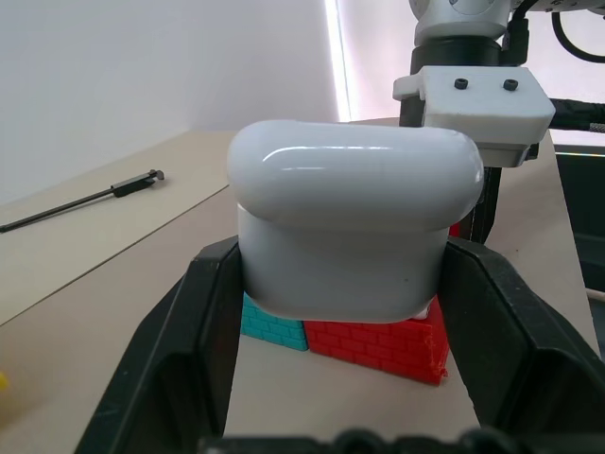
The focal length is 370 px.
depth of the spot at [451, 162] (millimeters): 70
nearer item, the spot at [370, 346] vs the spot at [406, 145]: spot at [406, 145]
depth to the spot at [435, 370] (millimeters): 171
the spot at [343, 382] observed depth (millimeters): 183
viewer distance to the spot at [392, 310] (millimeters): 92
depth of the spot at [320, 247] (millimeters): 86
3D dist the spot at [343, 382] to the spot at [370, 346] (millimeters): 22
dist the spot at [406, 145] to the spot at [435, 370] (millimeters): 136
